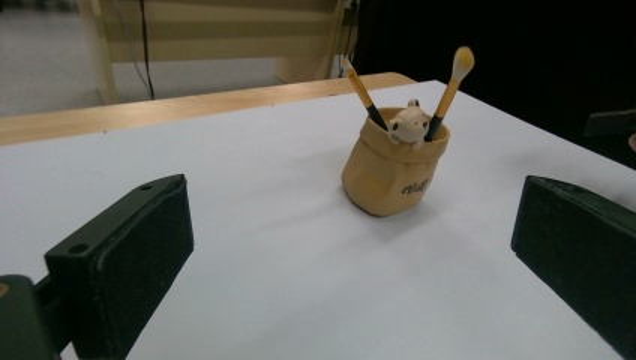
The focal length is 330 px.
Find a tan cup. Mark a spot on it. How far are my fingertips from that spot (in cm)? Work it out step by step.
Where the fingertips would meet: pixel (346, 185), depth ≈ 11.2 cm
Tan cup: pixel (387, 173), depth ≈ 26.8 cm
Forward = object depth - fingertip depth = 26.8 - 11.2 = 15.6 cm
Right of the fingertips ≈ 4.8 cm
Down from the fingertips ≈ -0.8 cm
Distance = √(forward² + right² + down²) = √(15.6² + 4.8² + (-0.8)²) = 16.3 cm
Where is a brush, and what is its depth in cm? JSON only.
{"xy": [464, 59], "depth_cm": 19.4}
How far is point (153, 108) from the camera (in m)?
0.418
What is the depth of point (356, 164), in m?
0.289
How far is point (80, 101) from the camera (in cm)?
169.9
